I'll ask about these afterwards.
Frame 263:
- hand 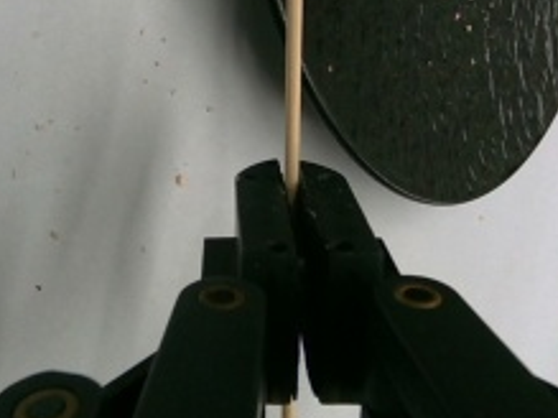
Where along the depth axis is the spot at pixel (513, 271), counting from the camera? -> Close to 29.1 cm.
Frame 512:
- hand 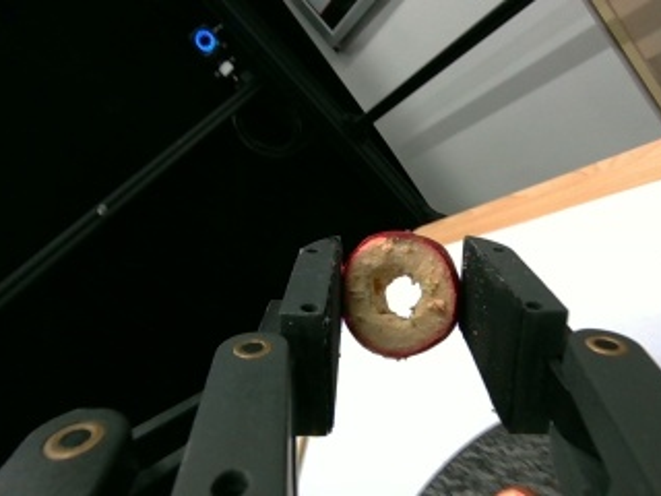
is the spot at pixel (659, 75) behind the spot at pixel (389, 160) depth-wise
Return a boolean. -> false
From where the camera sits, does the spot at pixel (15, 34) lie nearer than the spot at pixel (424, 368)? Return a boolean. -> false
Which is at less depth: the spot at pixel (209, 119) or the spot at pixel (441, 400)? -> The closer one is the spot at pixel (441, 400).
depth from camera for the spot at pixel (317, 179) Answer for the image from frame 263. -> The spot at pixel (317, 179) sits about 9.8 cm away.
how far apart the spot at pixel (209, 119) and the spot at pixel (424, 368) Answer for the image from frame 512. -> About 127.0 cm apart.
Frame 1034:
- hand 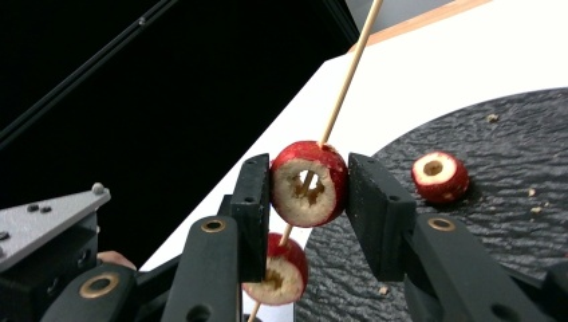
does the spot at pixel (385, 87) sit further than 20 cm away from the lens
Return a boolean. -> true
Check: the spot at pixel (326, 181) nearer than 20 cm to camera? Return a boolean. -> true
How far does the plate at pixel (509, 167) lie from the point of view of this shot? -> Maybe 16.0 cm.
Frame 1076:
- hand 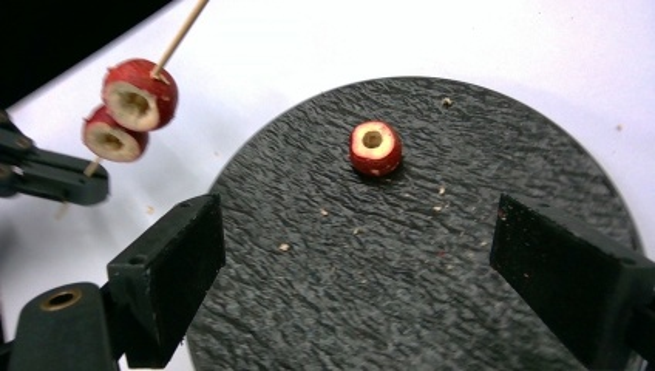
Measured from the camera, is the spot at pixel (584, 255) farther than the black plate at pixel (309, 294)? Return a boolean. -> false
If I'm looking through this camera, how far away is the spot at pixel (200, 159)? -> Somewhere near 25.6 cm.
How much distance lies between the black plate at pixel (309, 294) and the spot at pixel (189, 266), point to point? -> The distance is about 9.9 cm.
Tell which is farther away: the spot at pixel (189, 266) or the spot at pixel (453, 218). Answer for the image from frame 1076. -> That's the spot at pixel (453, 218).
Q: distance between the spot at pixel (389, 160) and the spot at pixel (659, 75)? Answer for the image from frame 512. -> ~85.9 cm
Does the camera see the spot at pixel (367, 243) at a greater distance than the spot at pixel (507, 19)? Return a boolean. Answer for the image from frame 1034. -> false
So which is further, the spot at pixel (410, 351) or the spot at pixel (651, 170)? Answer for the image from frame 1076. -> It would be the spot at pixel (651, 170).
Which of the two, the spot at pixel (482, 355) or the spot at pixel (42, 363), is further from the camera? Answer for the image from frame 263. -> Probably the spot at pixel (42, 363).
